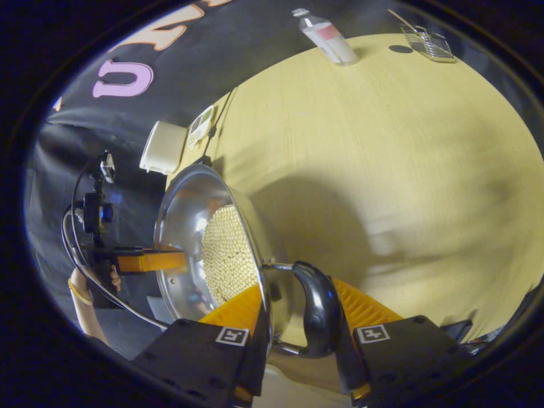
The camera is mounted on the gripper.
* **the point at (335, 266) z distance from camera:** 8.9 in
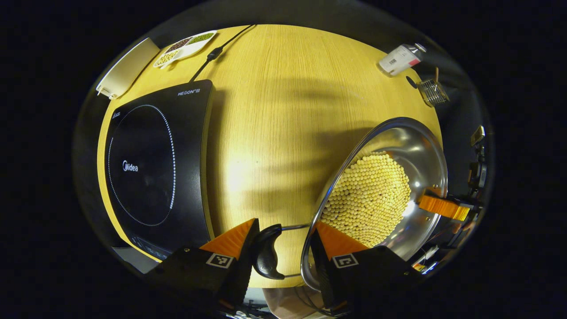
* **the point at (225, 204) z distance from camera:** 6.3 in
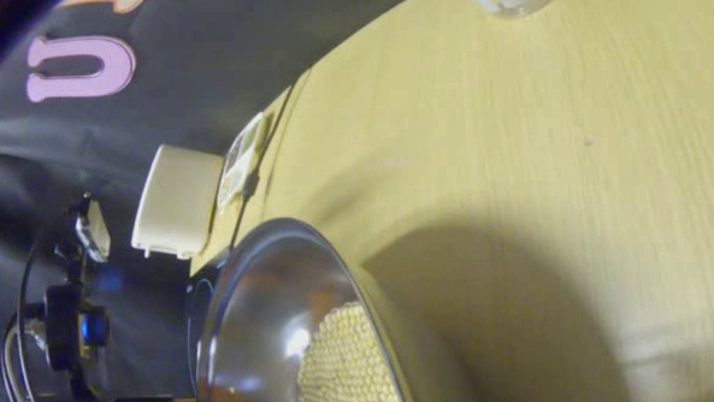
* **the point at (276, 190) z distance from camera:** 21.2 in
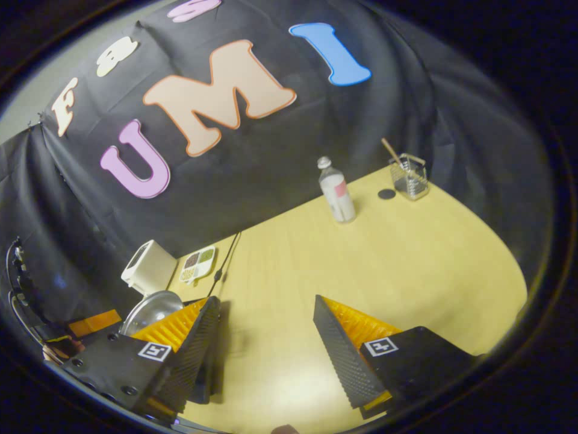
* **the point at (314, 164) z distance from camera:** 23.8 in
